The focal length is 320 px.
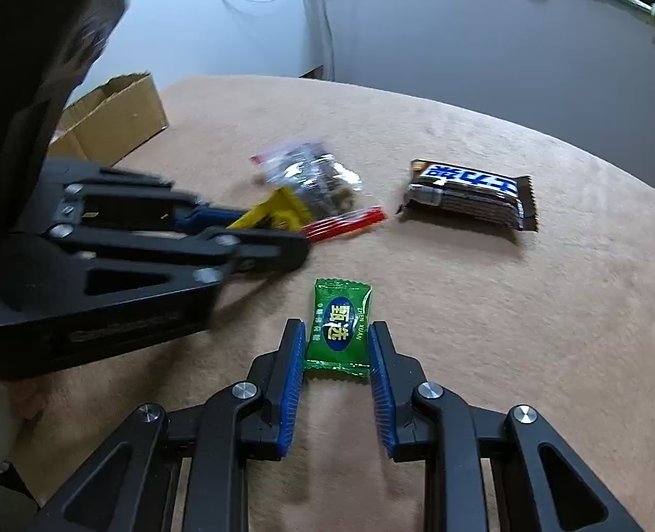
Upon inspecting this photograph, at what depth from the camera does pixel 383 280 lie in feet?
0.482

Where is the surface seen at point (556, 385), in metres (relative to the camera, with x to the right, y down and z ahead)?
(0.096, 0.052, 0.102)

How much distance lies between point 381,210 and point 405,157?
6.2cm

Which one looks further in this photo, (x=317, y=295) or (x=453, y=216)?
(x=453, y=216)

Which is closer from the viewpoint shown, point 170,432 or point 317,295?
point 170,432

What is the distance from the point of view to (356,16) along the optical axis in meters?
0.560

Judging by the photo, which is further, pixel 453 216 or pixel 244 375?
pixel 453 216

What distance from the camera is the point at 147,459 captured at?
5.0cm

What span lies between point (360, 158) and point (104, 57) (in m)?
0.425

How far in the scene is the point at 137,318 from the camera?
0.248ft

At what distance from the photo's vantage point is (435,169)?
16.2 cm

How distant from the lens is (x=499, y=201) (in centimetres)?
14.6

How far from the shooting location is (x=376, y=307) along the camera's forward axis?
139 millimetres

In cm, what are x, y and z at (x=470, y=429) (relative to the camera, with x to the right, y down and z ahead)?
(3.3, 3.8, 6.1)

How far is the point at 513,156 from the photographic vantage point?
195mm

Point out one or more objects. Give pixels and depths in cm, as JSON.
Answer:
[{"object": "green candy", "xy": [339, 326], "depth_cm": 12.9}, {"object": "tan tabletop", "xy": [563, 337], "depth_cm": 11.4}, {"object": "cardboard box", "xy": [117, 117], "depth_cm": 23.2}]

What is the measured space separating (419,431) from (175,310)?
73 mm

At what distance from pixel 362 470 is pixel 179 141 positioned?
0.956 ft
